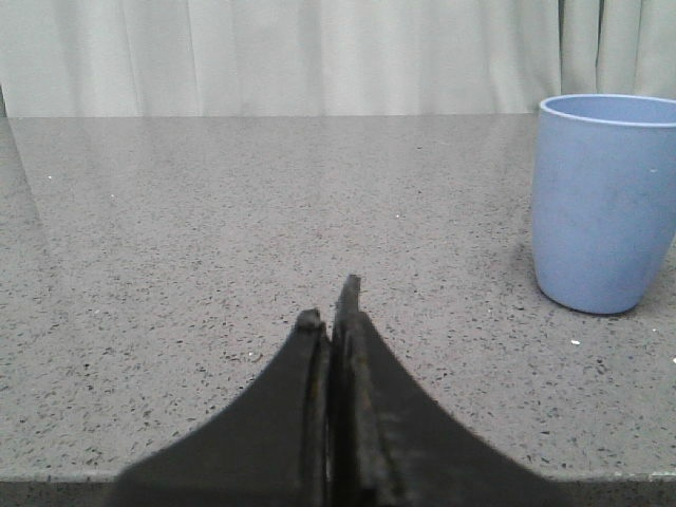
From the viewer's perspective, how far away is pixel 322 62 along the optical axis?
74.1 cm

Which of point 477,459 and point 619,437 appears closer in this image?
point 477,459

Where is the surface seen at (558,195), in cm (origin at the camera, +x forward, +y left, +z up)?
(26.3, -11.1, 1.7)

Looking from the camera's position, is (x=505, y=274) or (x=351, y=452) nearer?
(x=351, y=452)

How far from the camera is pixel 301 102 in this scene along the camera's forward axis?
76.2 cm

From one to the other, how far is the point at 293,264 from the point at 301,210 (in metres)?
0.096

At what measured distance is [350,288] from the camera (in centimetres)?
14.2

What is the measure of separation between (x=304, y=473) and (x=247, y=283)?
261mm

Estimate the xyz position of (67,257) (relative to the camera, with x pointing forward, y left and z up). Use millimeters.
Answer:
(353, 184, -18)

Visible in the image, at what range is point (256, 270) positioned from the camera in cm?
33.0

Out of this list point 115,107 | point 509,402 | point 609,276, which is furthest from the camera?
point 115,107

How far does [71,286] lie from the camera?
0.317 metres

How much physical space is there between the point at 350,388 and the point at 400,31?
0.705 meters

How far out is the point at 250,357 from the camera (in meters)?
0.250

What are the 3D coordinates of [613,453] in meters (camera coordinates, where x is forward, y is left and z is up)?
(0.195, -0.102, -0.083)

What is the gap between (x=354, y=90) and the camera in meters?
0.757

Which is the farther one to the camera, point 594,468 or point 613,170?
point 613,170

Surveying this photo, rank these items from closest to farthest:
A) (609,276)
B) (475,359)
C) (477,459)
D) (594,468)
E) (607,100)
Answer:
(477,459) < (594,468) < (475,359) < (609,276) < (607,100)

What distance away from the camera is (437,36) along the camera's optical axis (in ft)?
2.374

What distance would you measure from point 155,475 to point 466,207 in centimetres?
39.2

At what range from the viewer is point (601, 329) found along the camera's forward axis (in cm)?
26.9

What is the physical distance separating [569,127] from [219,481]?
236mm

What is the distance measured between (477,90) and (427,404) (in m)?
0.737
